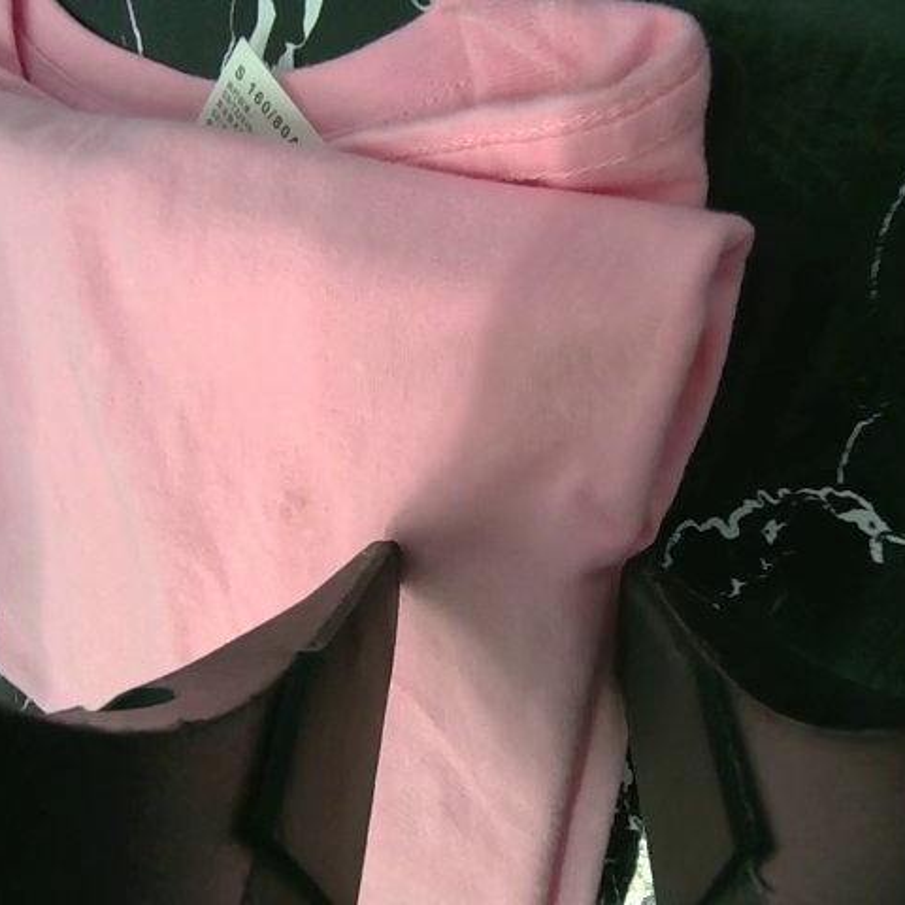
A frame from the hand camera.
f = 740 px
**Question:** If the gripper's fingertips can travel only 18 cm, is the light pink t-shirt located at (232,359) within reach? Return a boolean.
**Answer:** true

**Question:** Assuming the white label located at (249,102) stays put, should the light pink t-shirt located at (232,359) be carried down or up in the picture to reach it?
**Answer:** up

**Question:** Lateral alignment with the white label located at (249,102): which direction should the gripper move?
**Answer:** left

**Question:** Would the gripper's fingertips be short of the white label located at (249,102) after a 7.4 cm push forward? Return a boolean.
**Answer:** true

